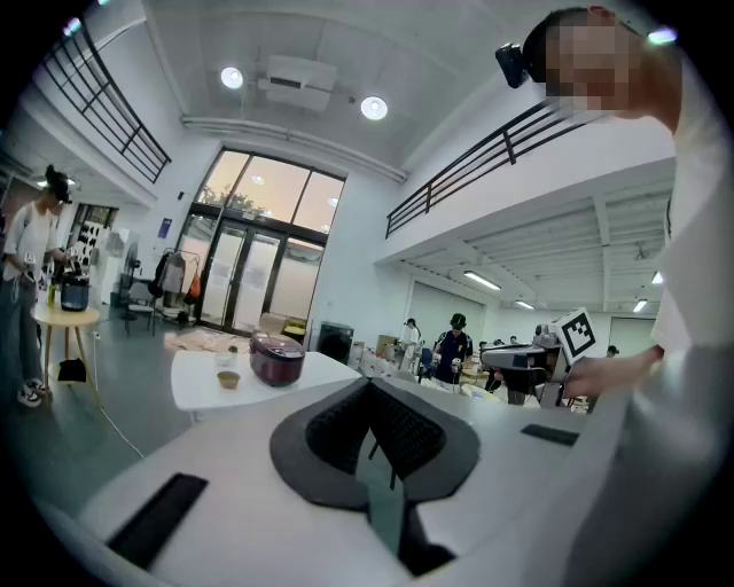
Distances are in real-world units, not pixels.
From the spot at pixel (510, 245) to the spot at pixel (247, 202) it is 5.20 m.
Of the spot at pixel (247, 202) and the spot at pixel (492, 297), the one nearer the lens is the spot at pixel (247, 202).
The additional distance from the camera to the spot at pixel (513, 318), beyond the spot at pixel (286, 141), is 1.66 m.
